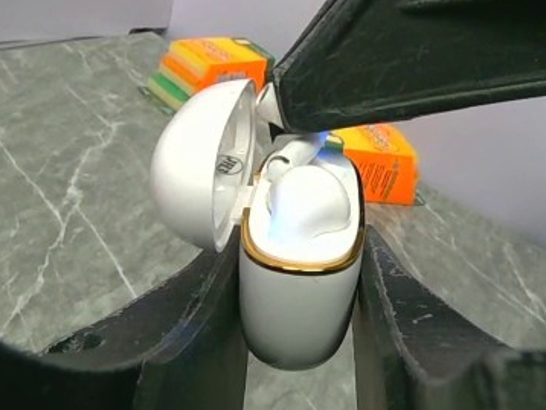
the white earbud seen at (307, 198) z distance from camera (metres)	0.11
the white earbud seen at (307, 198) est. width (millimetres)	15
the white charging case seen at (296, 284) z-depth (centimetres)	10
